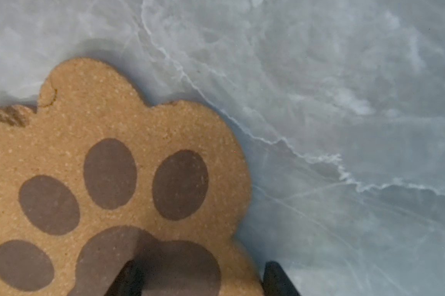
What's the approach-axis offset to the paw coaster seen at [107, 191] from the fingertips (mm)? Only counting the approach direction, the paw coaster seen at [107, 191] is forward of the fingertip plane by 14 millimeters.
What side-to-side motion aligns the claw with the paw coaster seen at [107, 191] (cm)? The side offset from the fingertips to the paw coaster seen at [107, 191] works out to 3.5 centimeters to the left.
